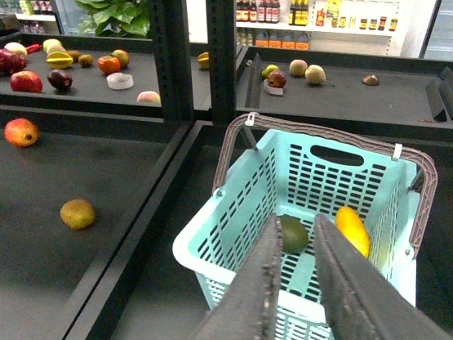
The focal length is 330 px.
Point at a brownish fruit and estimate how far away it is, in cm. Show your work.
Pixel: (78, 214)
Opposite edges: (72, 199), (82, 229)
Span in pixels = √((82 - 72)² + (229 - 199)²) = 32 px
Real span ≈ 6.7 cm
Distance from the camera = focal length · real span / span in pixels = 330 · 6.7 / 32 = 69.1 cm
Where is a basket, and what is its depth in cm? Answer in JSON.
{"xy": [336, 173], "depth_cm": 66.7}
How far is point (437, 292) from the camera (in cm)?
57.8
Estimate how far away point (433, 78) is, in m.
1.634
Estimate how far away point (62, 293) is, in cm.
54.5
